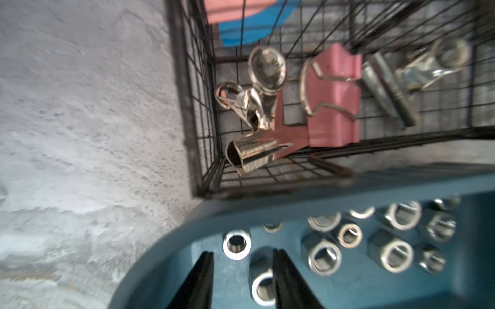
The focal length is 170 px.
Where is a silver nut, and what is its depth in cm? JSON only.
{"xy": [390, 252], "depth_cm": 12.8}
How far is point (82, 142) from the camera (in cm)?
10.9
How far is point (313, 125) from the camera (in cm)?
10.5
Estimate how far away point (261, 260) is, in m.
0.125
